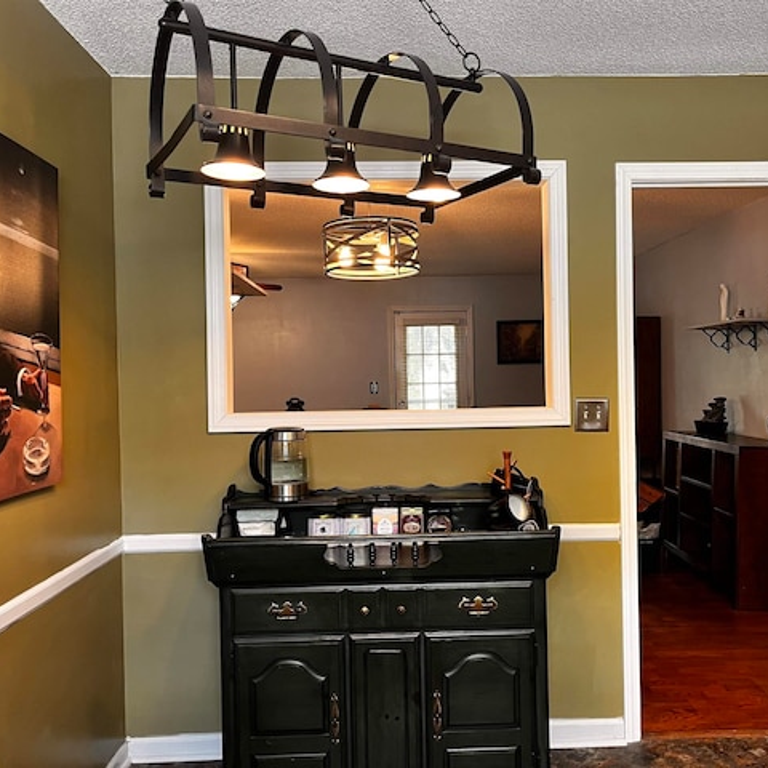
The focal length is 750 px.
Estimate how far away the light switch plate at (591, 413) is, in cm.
279.9
